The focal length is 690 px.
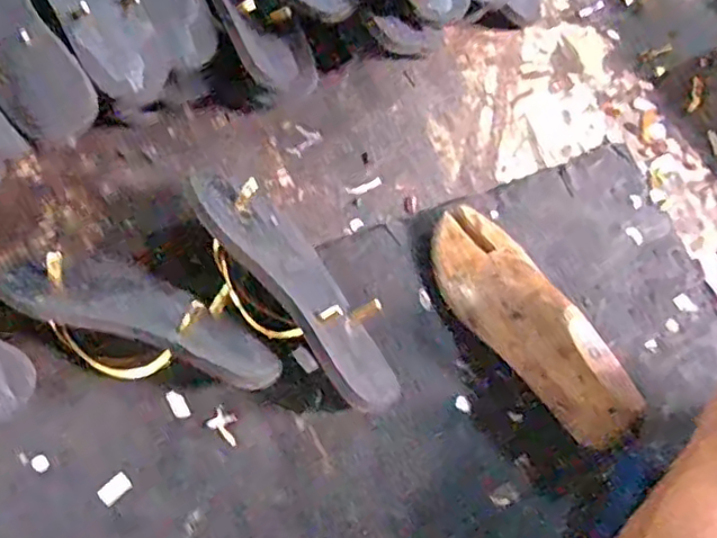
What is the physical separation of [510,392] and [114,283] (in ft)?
1.187

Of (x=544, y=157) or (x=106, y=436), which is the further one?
(x=544, y=157)

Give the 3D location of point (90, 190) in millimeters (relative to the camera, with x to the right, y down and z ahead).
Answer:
(-268, -78, 692)

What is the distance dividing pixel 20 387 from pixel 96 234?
15.8cm

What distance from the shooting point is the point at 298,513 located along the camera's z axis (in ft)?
1.821

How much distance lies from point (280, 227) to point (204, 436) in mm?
195

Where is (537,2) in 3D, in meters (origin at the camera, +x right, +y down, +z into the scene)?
(0.201, -0.299, 0.776)

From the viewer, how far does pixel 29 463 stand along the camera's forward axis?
0.575m

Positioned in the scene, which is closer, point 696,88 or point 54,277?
point 54,277

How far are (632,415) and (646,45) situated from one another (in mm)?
453

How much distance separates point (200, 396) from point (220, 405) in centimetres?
1.9

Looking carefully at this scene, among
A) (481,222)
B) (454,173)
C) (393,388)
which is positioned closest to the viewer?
(393,388)

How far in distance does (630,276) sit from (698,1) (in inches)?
14.58

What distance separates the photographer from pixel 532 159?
0.694m

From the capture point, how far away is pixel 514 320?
559 millimetres

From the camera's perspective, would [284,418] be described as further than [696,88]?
No

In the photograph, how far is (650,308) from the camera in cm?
62.2

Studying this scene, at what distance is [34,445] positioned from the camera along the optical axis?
0.579 meters

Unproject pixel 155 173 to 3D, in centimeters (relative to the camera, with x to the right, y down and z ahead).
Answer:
(-20.5, -9.6, 70.1)

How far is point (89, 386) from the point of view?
595 mm

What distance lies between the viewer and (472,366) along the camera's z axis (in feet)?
1.971

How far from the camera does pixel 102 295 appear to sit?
606mm

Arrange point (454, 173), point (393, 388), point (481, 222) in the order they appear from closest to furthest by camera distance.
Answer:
point (393, 388)
point (481, 222)
point (454, 173)
